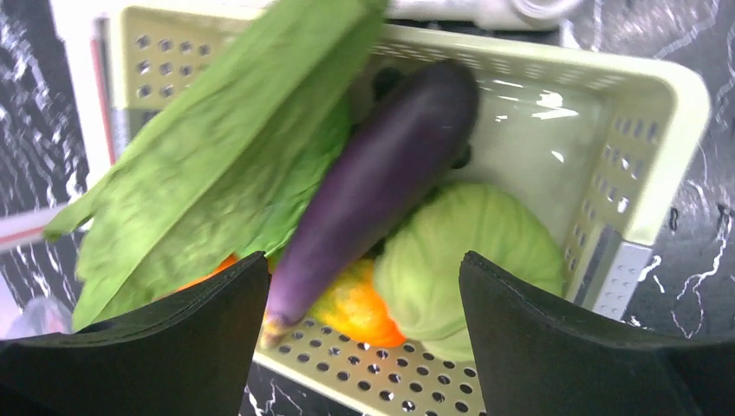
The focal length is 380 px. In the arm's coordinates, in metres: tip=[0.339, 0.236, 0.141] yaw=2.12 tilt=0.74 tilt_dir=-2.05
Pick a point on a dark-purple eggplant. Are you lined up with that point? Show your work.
Dark-purple eggplant: pixel (406, 145)
Where the gripper would land if lowered straight down: (406, 224)
Error right in the picture ≈ 0.006 m
Error up in the picture ≈ 0.042 m
Picture right, in the arm's axes = (cos(yaw), sin(yaw)) = (cos(2.12), sin(2.12)) = (-0.522, 0.853)
Picture up, in the arm's axes = (-sin(yaw), cos(yaw)) = (-0.853, -0.522)
Move = error right × picture right + error up × picture up = 0.006 × (-0.522, 0.853) + 0.042 × (-0.853, -0.522) = (-0.039, -0.017) m
New position = tip + move = (0.339, 0.236) + (-0.039, -0.017) = (0.300, 0.219) m
Length of the move = √((-0.039)² + (-0.017)²) = 0.043 m
Lined up (within 0.02 m)? 0.043 ≥ 0.02, so no
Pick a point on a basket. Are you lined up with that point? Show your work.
Basket: pixel (634, 101)
Where the gripper would land if lowered straight down: (406, 224)
Error right in the picture ≈ 0.095 m
Error up in the picture ≈ 0.061 m
Picture right, in the arm's axes = (cos(yaw), sin(yaw)) = (cos(2.12), sin(2.12)) = (-0.522, 0.853)
Picture up, in the arm's axes = (-sin(yaw), cos(yaw)) = (-0.853, -0.522)
Move = error right × picture right + error up × picture up = 0.095 × (-0.522, 0.853) + 0.061 × (-0.853, -0.522) = (-0.102, 0.049) m
New position = tip + move = (0.339, 0.236) + (-0.102, 0.049) = (0.237, 0.285) m
Length of the move = √((-0.102)² + 0.049²) = 0.113 m
Lined up (within 0.02 m)? 0.113 ≥ 0.02, so no
